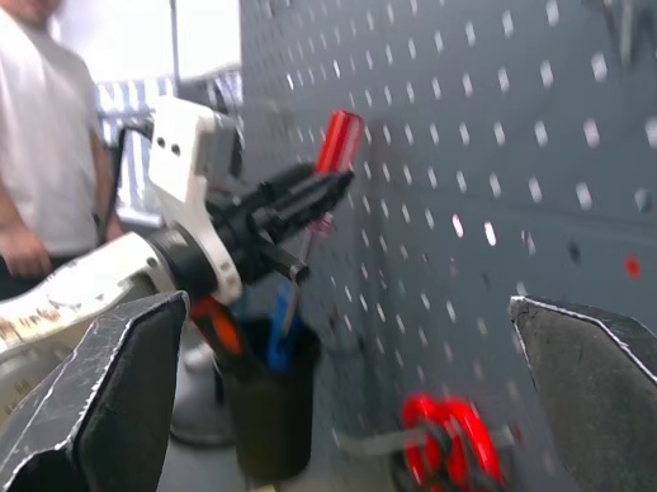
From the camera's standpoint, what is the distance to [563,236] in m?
0.215

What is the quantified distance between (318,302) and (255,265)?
0.454ft

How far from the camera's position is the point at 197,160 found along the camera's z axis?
0.267 m

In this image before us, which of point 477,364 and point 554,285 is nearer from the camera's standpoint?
point 554,285

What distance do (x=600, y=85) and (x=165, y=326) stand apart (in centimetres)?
18.4

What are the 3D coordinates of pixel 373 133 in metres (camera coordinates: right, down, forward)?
(0.030, -0.076, 0.340)

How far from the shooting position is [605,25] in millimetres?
188

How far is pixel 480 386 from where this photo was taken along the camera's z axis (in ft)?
0.883

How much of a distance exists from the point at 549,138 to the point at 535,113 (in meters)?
0.014

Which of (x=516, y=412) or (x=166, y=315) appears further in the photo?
(x=516, y=412)

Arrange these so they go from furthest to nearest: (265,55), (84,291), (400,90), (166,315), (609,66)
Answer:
1. (265,55)
2. (400,90)
3. (84,291)
4. (609,66)
5. (166,315)

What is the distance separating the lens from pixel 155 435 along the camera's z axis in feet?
0.254

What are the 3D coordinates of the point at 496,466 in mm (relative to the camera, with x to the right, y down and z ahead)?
(83, 108, 248)

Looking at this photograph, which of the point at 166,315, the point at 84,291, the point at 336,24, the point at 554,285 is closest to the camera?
the point at 166,315

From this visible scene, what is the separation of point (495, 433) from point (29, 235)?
3.736 ft

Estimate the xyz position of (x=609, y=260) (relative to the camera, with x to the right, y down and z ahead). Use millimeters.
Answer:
(109, 6, 197)

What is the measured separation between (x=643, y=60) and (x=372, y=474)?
328mm

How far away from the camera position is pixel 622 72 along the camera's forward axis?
0.185 meters

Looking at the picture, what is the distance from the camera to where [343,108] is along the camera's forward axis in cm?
37.5

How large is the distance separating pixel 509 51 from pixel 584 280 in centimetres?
10.8

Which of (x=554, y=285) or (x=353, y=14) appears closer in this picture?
(x=554, y=285)

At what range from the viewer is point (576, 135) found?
8.08 inches

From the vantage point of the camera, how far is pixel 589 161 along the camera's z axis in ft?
0.659
